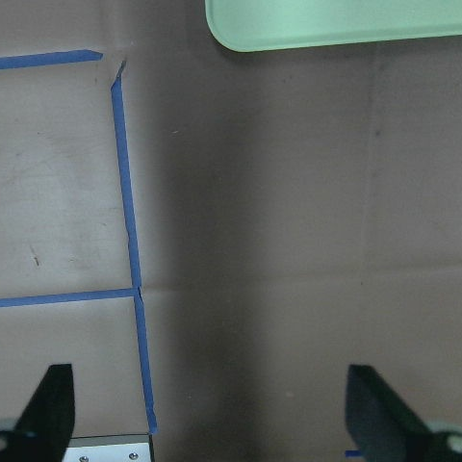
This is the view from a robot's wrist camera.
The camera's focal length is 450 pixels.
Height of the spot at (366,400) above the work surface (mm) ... 339
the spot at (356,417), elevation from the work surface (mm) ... 335
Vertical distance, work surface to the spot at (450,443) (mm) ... 363
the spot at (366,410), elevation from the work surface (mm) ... 339
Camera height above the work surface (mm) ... 435
